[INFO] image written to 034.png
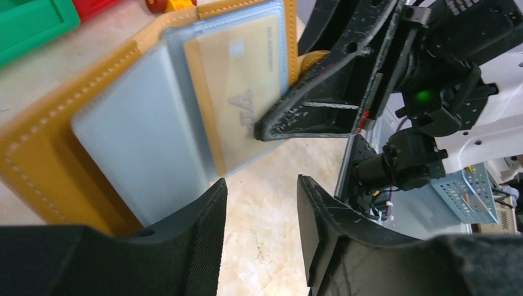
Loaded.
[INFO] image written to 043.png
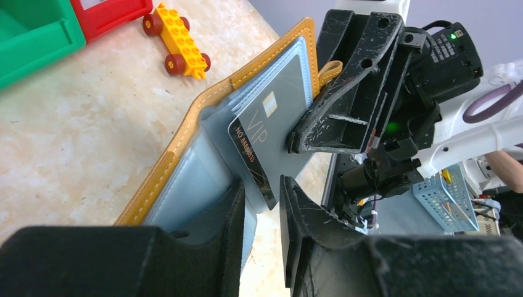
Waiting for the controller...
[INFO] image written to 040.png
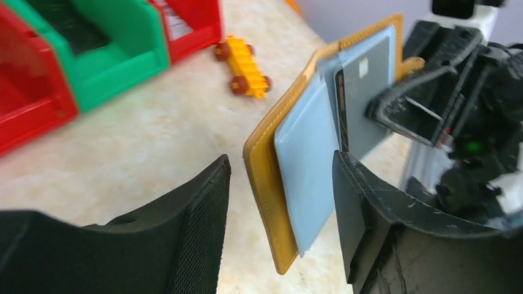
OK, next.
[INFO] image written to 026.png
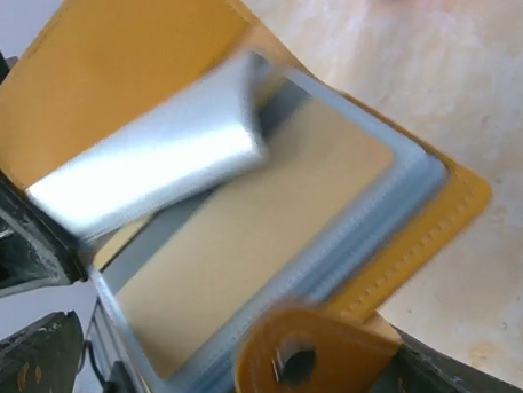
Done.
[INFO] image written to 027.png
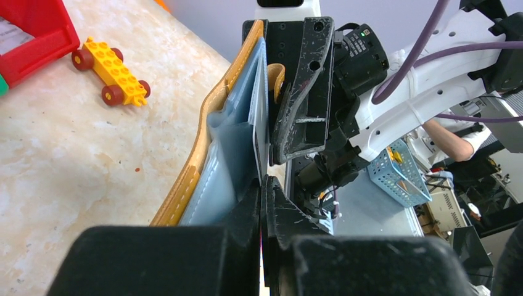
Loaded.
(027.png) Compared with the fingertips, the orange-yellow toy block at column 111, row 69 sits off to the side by 21 centimetres left.
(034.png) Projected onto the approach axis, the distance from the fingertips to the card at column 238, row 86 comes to 4 centimetres.
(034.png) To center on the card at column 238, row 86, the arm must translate left.
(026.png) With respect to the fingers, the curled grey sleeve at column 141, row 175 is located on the left.
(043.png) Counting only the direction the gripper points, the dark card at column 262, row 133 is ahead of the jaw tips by 1 centimetre.
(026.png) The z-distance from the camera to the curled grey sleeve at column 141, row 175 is 15 centimetres.
